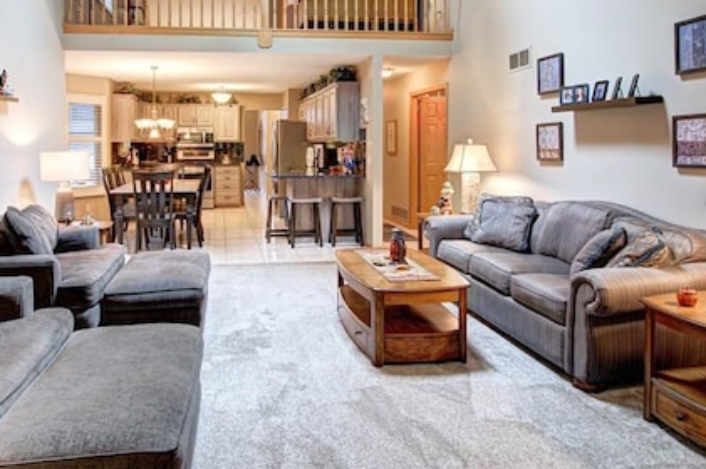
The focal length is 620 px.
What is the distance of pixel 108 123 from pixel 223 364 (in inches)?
280

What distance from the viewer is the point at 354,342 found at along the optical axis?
3.95 meters

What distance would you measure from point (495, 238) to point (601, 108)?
1.24 metres

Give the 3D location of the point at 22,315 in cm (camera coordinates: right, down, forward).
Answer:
(-159, 39, 296)

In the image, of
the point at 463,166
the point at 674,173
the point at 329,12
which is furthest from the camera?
the point at 329,12

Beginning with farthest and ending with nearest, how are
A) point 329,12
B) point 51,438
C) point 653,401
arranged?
point 329,12 > point 653,401 > point 51,438

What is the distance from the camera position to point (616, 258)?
136 inches

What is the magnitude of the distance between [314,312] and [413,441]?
2.09 metres

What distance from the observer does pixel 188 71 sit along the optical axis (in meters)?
8.28

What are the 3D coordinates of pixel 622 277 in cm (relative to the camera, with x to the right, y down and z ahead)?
(134, 21, 312)

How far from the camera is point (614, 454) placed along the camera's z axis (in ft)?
8.55

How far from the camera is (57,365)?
7.86 feet

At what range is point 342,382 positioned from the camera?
132 inches

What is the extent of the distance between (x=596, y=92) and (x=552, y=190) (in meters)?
1.03

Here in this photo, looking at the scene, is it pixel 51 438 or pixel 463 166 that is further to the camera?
pixel 463 166

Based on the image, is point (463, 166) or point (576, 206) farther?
point (463, 166)

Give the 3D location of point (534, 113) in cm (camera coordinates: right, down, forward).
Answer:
(160, -108, 544)

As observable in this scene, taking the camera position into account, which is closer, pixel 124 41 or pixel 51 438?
pixel 51 438

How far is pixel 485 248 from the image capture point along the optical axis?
4.77 m

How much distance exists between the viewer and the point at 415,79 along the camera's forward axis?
8713 millimetres

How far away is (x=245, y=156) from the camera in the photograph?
41.2 ft

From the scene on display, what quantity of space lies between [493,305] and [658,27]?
206 centimetres

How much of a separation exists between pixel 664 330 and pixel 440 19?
17.6 feet
